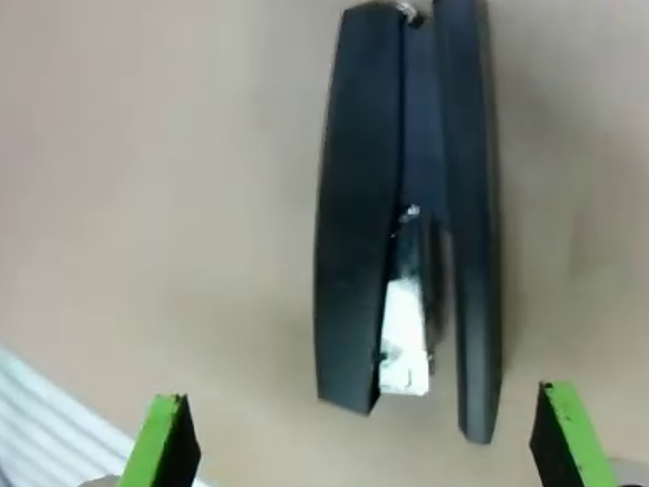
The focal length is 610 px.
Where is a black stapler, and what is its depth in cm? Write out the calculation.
Position in the image: (407, 163)
Edges: (316, 216), (497, 216)
Apparent span = 497 - 316 = 181 px
Actual span ≈ 4.6 cm
Depth = focal length × actual span / apparent span = 610 × 4.6 / 181 = 15.5 cm
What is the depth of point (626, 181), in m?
0.16
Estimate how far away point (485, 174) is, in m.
0.14
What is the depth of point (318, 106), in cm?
17.6
